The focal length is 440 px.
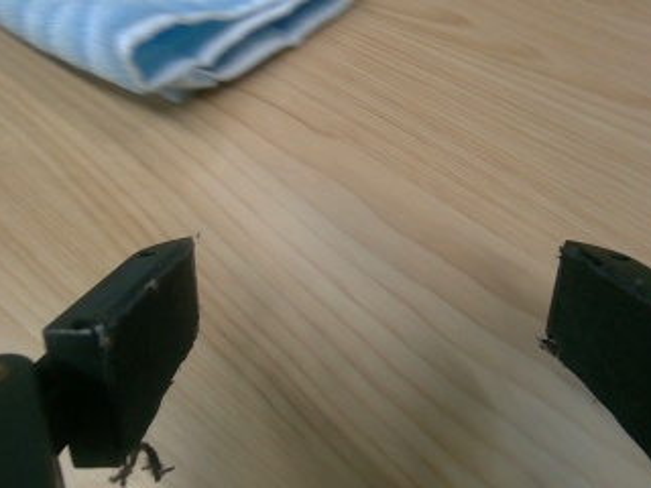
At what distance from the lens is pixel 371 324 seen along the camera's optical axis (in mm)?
129

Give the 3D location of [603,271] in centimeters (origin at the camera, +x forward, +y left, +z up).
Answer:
(7.9, -5.0, -0.5)

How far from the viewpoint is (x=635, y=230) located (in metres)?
0.145

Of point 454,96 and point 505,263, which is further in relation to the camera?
point 454,96

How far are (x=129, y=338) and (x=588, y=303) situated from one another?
82 mm

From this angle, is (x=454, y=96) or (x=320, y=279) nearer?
(x=320, y=279)

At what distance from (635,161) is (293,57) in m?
0.141

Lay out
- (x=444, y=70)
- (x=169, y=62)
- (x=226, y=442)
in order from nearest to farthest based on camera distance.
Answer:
(x=226, y=442) < (x=169, y=62) < (x=444, y=70)

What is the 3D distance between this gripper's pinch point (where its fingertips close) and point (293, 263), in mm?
34

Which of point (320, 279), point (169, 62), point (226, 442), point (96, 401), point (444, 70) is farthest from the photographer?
point (444, 70)

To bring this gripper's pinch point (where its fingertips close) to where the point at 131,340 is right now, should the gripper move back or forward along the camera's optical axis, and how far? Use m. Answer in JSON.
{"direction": "back", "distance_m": 0.043}

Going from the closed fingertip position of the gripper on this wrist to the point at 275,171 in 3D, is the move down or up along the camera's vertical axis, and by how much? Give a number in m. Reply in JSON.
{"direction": "up", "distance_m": 0.032}

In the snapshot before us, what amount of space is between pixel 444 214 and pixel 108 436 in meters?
0.117

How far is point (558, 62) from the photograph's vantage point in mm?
189

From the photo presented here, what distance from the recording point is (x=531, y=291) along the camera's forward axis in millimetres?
134

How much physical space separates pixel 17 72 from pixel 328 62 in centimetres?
13.5

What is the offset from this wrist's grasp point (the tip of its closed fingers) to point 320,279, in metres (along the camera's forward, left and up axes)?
(0.025, 0.011, -0.005)

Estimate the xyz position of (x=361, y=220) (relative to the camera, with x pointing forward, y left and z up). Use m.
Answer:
(0.148, -0.012, 0.008)

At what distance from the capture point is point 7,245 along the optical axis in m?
0.146

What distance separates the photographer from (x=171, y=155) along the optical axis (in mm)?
165

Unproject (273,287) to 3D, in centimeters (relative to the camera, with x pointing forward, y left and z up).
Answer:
(13.6, 1.6, -1.3)

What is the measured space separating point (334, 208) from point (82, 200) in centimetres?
8.8

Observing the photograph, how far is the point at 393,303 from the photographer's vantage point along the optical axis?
133 millimetres

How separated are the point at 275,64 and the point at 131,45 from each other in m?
0.061

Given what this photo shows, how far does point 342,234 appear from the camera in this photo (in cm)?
14.6

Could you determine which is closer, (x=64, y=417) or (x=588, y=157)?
(x=64, y=417)

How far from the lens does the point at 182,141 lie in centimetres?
16.8
